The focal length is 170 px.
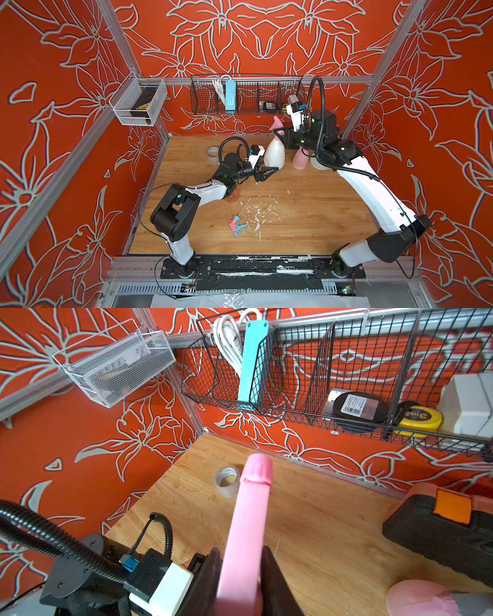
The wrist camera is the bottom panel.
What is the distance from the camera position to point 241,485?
9.0 cm

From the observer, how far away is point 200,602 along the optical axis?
0.062 metres

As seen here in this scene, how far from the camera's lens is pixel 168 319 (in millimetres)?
552

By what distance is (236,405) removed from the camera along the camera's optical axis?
1.261ft

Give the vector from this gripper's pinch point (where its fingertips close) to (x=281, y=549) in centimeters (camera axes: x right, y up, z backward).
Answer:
(10.7, -17.1, -35.7)

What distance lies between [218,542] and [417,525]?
44.1 centimetres

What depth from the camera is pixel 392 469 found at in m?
0.454

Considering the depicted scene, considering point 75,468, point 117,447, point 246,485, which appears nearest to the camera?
point 246,485

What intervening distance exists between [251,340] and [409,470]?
479 millimetres

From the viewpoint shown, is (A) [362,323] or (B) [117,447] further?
(B) [117,447]

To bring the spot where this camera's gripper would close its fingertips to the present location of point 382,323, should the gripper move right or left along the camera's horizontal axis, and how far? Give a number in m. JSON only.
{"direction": "right", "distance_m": 0.216}

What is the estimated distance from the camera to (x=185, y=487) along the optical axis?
0.674m

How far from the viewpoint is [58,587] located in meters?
0.205

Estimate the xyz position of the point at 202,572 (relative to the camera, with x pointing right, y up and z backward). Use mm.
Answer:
(-18, -48, -78)

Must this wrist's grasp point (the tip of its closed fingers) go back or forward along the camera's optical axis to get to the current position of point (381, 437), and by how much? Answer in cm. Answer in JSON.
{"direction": "forward", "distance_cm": 17.3}

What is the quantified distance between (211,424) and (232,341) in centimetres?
51.6

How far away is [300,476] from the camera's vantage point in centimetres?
57.6

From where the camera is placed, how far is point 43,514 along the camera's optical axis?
1.728ft

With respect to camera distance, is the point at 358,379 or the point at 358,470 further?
the point at 358,470

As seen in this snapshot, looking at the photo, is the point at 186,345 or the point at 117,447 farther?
the point at 117,447

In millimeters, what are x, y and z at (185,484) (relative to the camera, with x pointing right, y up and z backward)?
(-221, -97, -685)

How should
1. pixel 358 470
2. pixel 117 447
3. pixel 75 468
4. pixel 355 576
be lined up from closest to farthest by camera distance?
pixel 355 576
pixel 358 470
pixel 75 468
pixel 117 447

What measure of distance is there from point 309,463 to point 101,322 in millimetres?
779

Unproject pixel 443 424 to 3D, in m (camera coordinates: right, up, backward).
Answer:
(0.281, 0.043, -0.238)

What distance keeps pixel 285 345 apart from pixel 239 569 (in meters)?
0.447

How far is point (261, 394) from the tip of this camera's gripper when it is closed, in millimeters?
330

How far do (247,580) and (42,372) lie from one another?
2.300 feet
